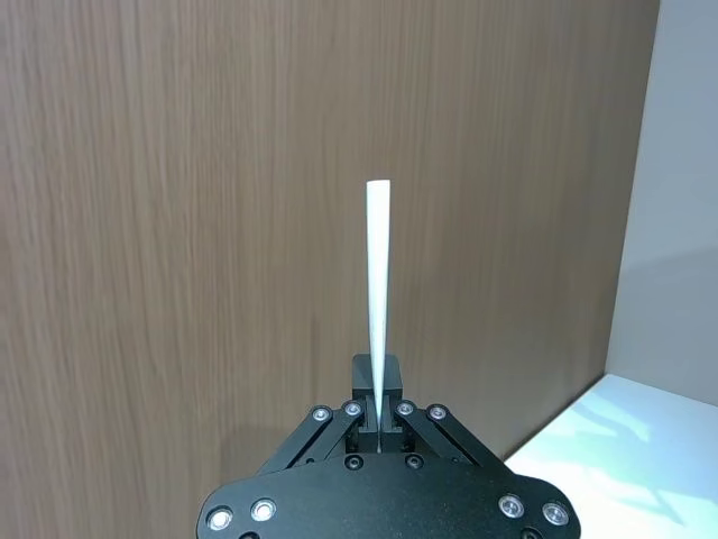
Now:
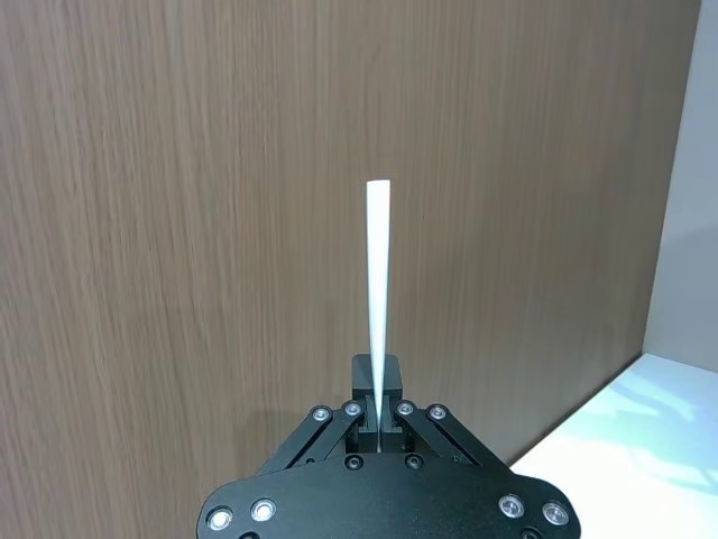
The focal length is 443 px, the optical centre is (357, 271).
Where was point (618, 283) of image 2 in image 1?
[580, 307]
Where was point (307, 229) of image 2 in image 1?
[264, 262]
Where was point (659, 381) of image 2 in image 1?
[620, 401]
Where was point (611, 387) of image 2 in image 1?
[574, 408]
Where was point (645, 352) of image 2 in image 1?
[608, 372]
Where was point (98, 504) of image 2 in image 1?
out of view
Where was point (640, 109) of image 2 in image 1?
[598, 142]
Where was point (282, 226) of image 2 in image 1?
[238, 259]
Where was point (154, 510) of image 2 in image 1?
out of view
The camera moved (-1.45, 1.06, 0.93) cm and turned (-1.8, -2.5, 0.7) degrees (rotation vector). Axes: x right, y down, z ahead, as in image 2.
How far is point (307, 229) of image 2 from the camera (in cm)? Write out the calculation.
In image 1: (264, 262)
Lens distortion: small
Corrected for the turn = (264, 262) rotated by (1.8, 2.5, -0.7) degrees = (284, 249)
Disparity in x = 284 - 307 = -23 px
Pixels from centre = 284 - 357 = -73 px
Depth = (focal length * move right - pixels from centre * move ahead) / disparity = (443 * (-1.45) - (-73) * 0.93) / (-23) = (-642.35 - (-67.89)) / (-23) = -574.46 / (-23) = 25.0 cm
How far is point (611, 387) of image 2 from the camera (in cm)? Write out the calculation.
In image 1: (574, 408)
Lens distortion: small
Corrected for the turn = (574, 408) rotated by (1.8, 2.5, -0.7) degrees = (598, 393)
Disparity in x = 598 - 611 = -13 px
Pixels from centre = 598 - 357 = 241 px
Depth = (focal length * move right - pixels from centre * move ahead) / disparity = (443 * (-1.45) - 241 * 0.93) / (-13) = (-642.35 - 224.13) / (-13) = -866.48 / (-13) = 66.7 cm
